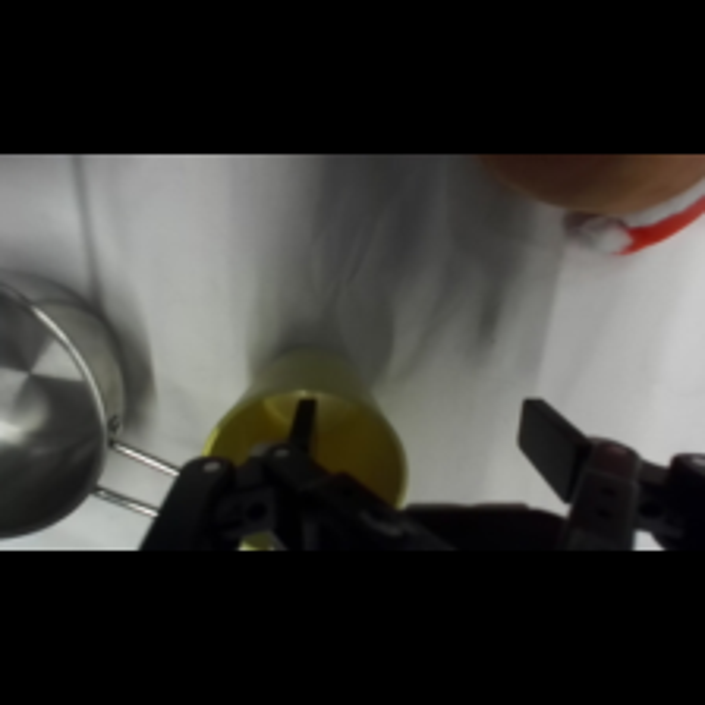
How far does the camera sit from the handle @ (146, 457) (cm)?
18.3 cm
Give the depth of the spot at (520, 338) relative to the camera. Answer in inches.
8.5 in
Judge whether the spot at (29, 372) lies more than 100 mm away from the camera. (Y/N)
Y
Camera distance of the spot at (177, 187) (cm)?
18.8 cm
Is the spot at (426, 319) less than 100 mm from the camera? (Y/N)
N
